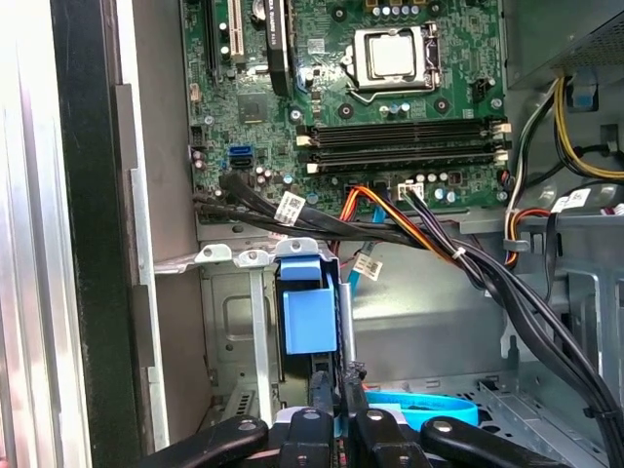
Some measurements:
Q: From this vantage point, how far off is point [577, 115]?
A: Roughly 31.4 cm.
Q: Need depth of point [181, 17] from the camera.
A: Point [181, 17] sits about 29.3 cm away.
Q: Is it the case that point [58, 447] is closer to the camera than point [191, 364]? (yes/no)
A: No
